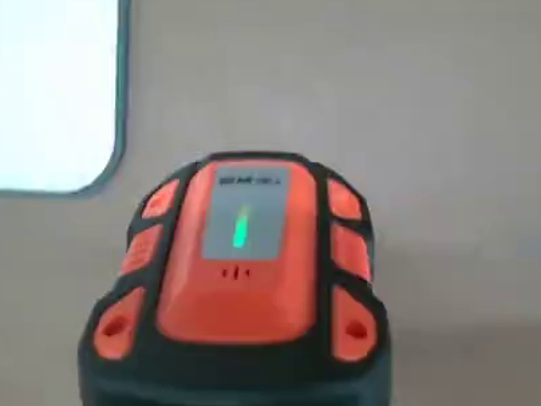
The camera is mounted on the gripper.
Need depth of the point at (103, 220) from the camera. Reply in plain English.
The picture puts the point at (103, 220) at a depth of 38.1 cm.
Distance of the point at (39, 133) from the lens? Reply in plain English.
The camera is separated from the point at (39, 133) by 37.9 cm.
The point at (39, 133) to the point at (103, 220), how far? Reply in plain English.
The real-world distance between the point at (39, 133) and the point at (103, 220) is approximately 7.6 cm.
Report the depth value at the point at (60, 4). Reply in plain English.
As far as I can tell, the point at (60, 4) is 37.5 cm from the camera.
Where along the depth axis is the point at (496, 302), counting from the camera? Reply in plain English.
The range from the camera to the point at (496, 302) is 37.0 cm.
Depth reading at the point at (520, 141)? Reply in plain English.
From where the picture was taken, the point at (520, 141) is about 36.7 cm away.
